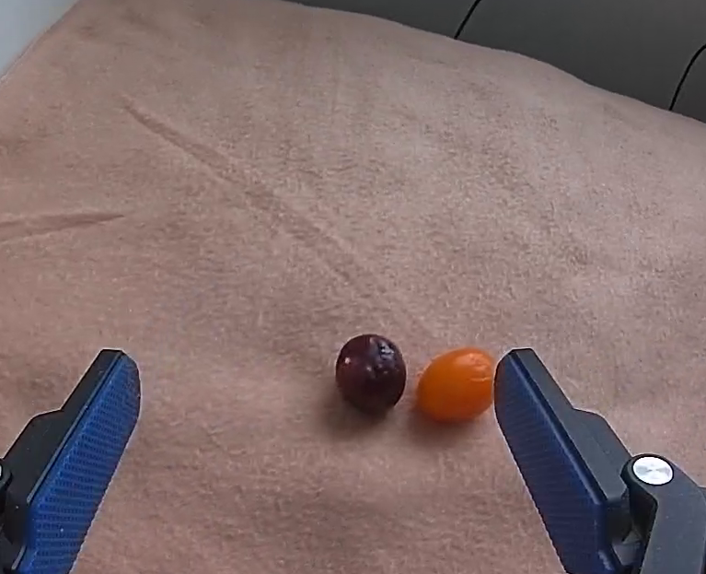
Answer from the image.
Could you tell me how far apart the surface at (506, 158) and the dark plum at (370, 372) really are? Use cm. approx. 15.2 centimetres
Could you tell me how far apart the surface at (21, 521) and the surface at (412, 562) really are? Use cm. approx. 11.8 centimetres
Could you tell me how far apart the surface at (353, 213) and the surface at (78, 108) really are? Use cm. approx. 13.5 centimetres
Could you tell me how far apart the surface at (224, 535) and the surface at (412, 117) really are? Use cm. approx. 21.4 centimetres
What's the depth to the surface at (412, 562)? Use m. approx. 0.153 metres
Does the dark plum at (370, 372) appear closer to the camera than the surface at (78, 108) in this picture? yes
